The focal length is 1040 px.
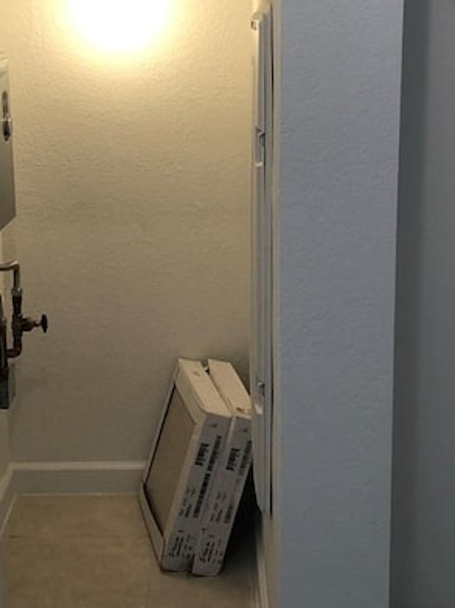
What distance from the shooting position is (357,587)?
2.23m

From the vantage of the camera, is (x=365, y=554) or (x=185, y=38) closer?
(x=365, y=554)

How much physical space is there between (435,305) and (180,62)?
1290 millimetres

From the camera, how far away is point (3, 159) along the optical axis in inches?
108

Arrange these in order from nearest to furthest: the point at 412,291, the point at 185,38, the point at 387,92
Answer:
1. the point at 387,92
2. the point at 412,291
3. the point at 185,38

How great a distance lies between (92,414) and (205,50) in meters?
1.26

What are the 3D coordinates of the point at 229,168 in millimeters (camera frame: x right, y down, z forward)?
(5, -432, 3291)

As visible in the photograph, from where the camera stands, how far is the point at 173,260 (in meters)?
3.37

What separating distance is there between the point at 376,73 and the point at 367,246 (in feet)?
1.09

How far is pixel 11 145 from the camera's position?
293 cm

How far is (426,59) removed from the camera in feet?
7.19

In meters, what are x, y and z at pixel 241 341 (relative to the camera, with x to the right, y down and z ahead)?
(0.04, 0.12, 3.45)

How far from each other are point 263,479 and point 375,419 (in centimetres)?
48

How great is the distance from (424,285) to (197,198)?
116 cm

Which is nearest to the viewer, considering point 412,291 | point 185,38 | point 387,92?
point 387,92

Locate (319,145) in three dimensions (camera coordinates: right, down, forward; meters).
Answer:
(0.18, -0.31, 1.99)

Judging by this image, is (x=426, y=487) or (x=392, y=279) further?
(x=426, y=487)

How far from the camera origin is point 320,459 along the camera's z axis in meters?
2.16

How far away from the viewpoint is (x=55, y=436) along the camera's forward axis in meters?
3.52

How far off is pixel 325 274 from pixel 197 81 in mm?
1351

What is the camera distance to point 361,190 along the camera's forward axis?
2.02 metres

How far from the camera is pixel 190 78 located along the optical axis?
3.21m

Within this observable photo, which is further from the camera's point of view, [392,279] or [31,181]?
[31,181]
